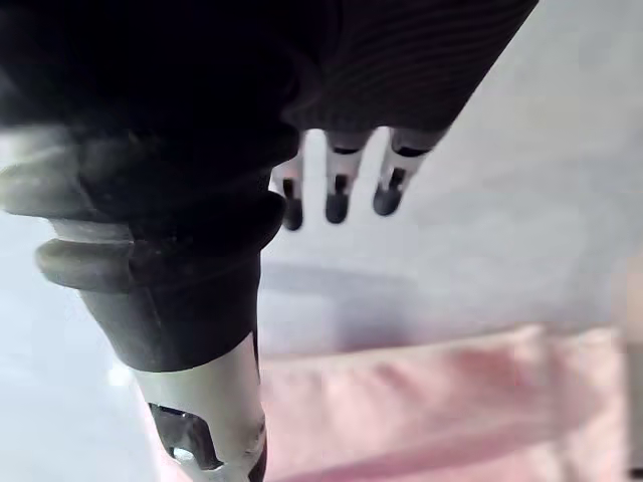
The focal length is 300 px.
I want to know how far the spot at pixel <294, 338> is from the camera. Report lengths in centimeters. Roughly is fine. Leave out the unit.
29
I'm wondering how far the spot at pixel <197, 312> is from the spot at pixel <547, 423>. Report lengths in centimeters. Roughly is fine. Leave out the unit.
38
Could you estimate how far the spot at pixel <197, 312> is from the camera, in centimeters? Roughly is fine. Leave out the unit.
6
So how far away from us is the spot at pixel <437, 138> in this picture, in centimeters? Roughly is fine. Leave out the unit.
11
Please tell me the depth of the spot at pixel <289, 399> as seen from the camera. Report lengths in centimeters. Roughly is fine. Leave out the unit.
30
